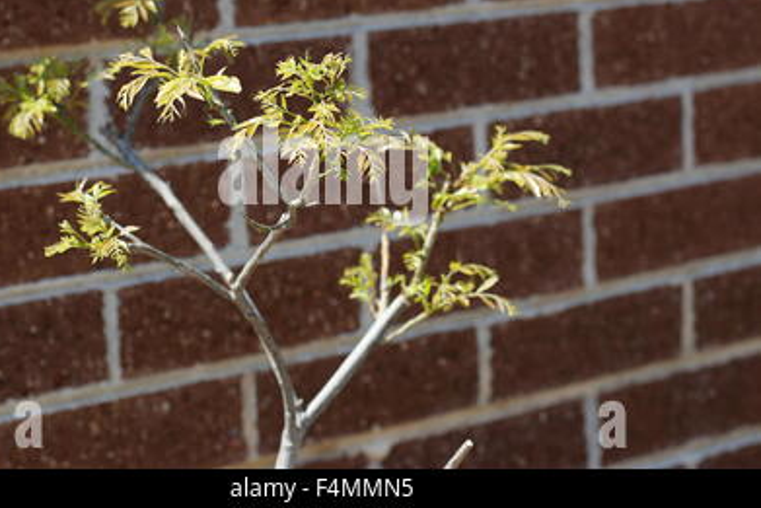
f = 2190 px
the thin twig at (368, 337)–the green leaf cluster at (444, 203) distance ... 0.10 m.
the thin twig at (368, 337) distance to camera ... 1.38 m.
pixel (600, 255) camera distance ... 1.85 m.
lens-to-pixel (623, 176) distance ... 1.85 m.
